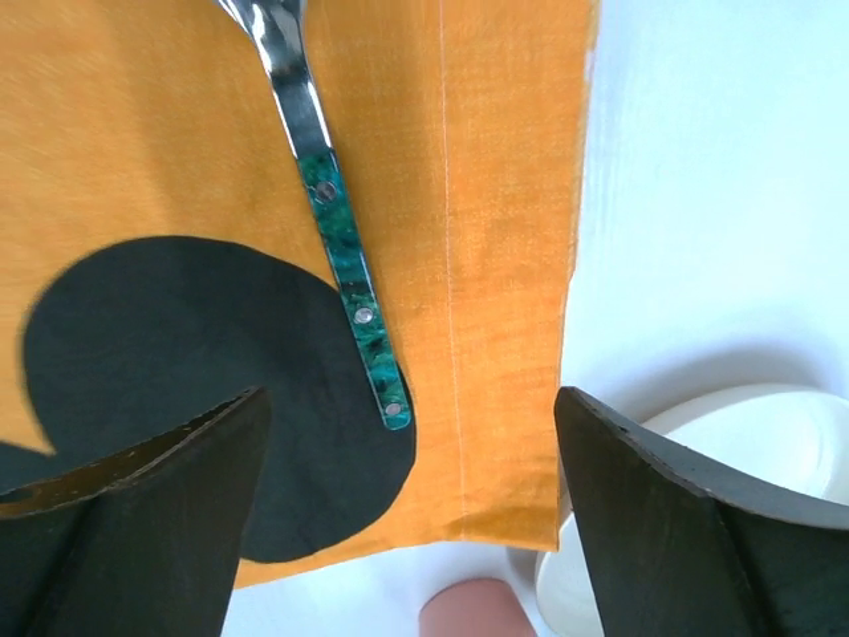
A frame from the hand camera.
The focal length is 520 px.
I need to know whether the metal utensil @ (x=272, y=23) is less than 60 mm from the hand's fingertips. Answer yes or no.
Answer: no
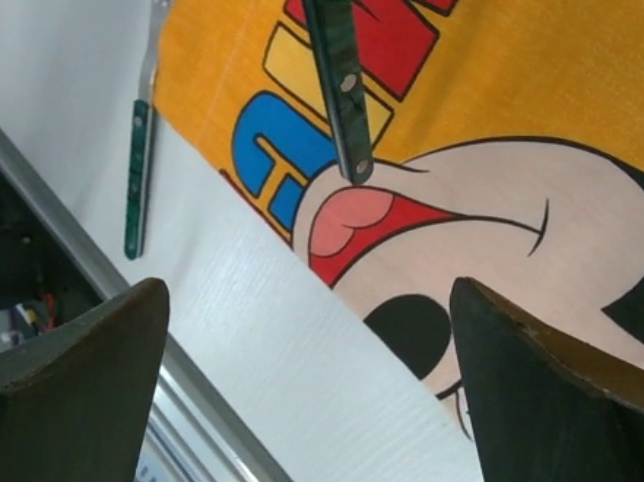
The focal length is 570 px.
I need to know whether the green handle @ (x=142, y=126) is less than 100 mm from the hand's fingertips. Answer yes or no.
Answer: no
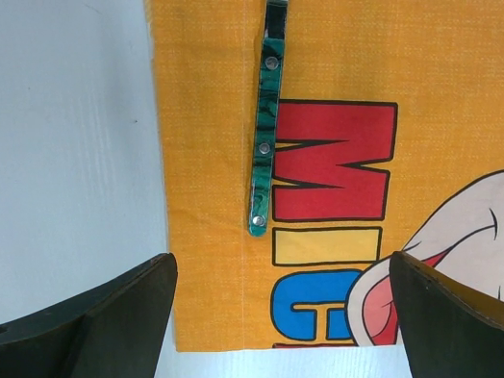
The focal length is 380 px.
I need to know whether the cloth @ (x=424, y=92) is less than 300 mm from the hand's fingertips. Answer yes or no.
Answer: yes
